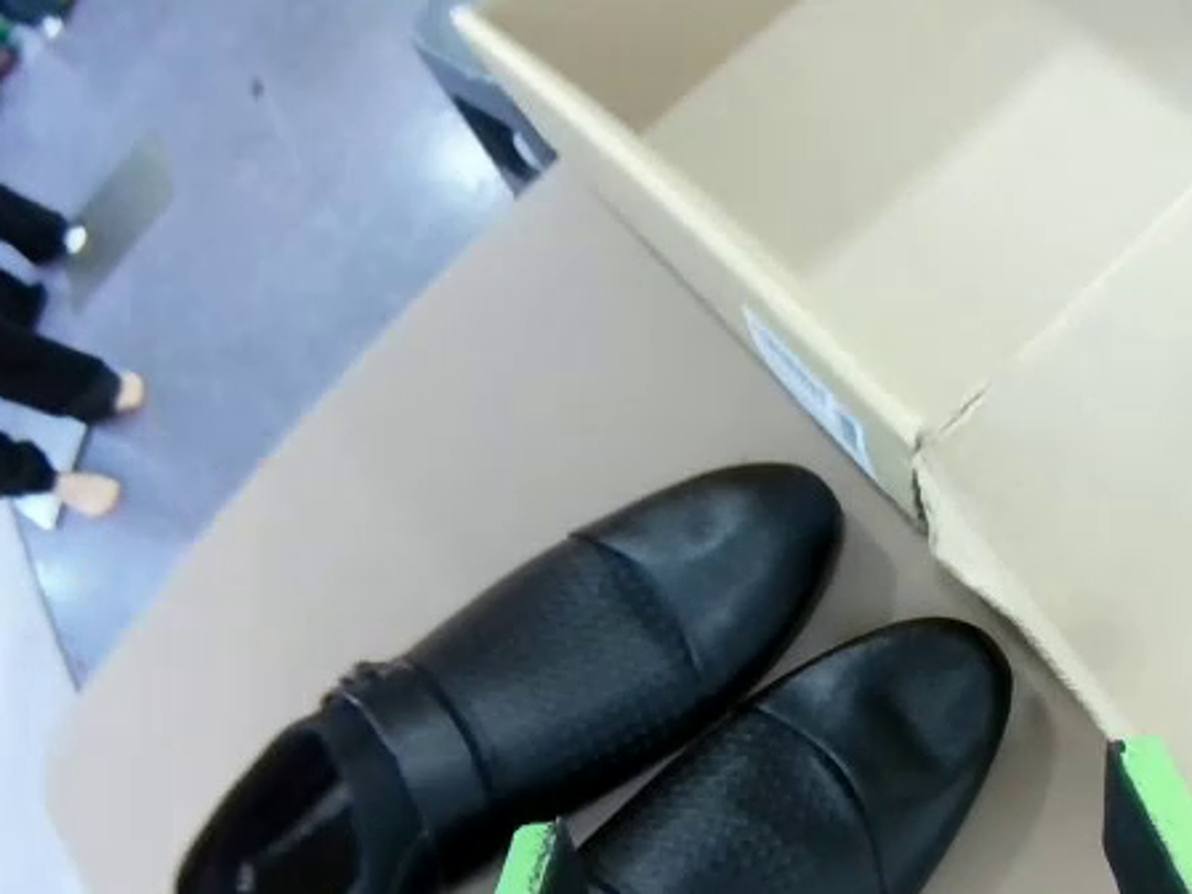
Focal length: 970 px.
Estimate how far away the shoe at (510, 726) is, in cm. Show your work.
True size ≈ 7.3 cm
Edge pixels: (445, 623), (563, 810)
Size in the image = √((563 - 445)² + (810 - 623)²) = 221 px
Distance from the camera = focal length × true size / size in the image = 970 × 7.3 / 221 = 32.0 cm
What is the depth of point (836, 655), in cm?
30.6
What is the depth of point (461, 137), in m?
1.59
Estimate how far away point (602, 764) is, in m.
0.30
